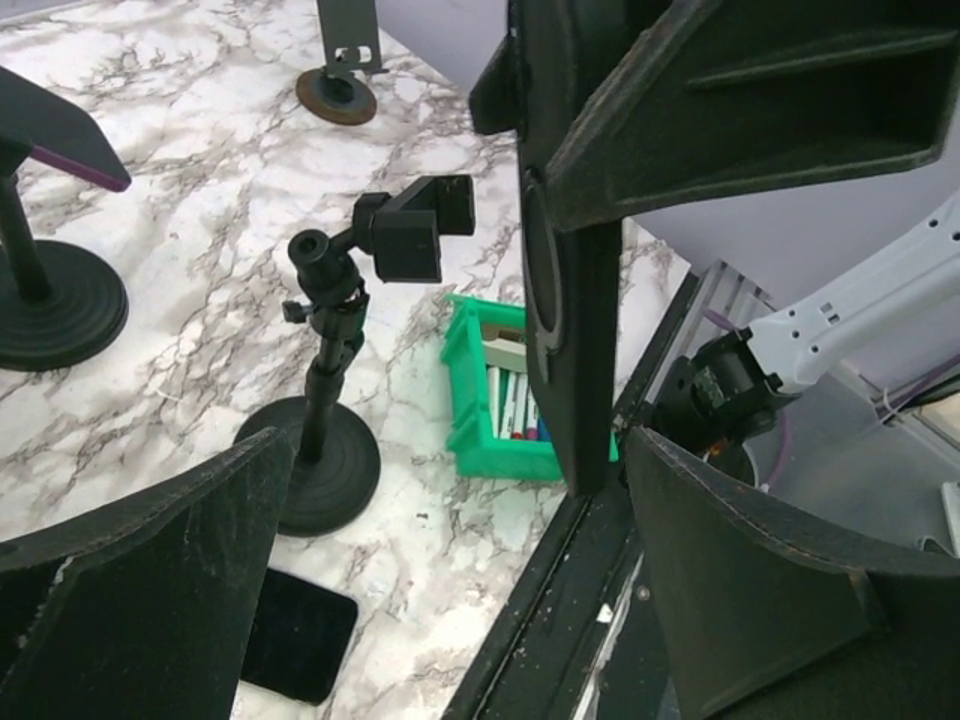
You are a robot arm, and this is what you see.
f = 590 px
the black phone seen at (305, 623) distance along gripper axis - 39 millimeters.
the stand seen at (398, 231) fingertip range - 97 millimeters.
hand lateral shift for the black phone seen at (305, 623) - 114 millimeters to the left.
